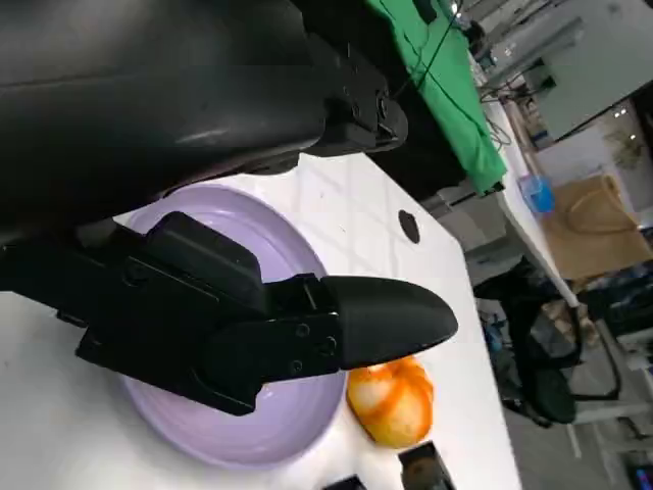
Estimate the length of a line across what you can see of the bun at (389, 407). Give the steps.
Real span ≈ 7.4 cm
Edge pixels: (356, 416), (434, 396)
Span in pixels = √((434 − 356)² + (416 − 396)²) = 81 px
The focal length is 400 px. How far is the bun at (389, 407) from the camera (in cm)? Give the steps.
Depth = focal length × real span ÷ span in pixels = 400 × 7.4 ÷ 81 = 36.5 cm
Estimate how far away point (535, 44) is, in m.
1.306
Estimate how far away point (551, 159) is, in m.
5.865
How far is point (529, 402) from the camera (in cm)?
148.6
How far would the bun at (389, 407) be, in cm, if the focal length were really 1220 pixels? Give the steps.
Depth = focal length × real span ÷ span in pixels = 1220 × 7.4 ÷ 81 = 111.5 cm
